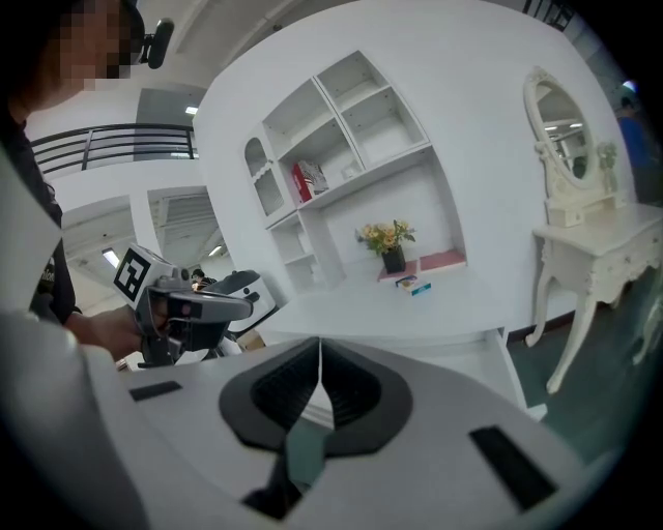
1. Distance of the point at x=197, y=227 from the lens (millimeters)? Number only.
2943
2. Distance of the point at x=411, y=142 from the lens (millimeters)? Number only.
636
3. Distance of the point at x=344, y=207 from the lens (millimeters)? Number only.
952
